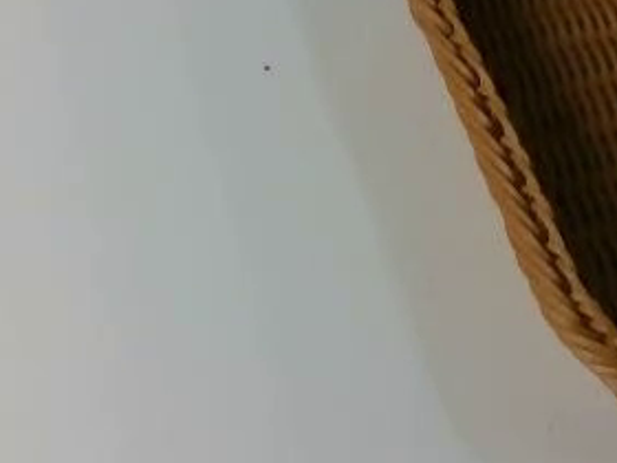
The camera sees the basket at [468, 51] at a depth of 48.1 cm.
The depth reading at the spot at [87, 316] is 49.2 cm.
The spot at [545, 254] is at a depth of 42.9 cm.
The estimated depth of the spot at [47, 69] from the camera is 57.6 cm.
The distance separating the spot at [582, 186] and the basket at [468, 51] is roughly 7.1 cm.
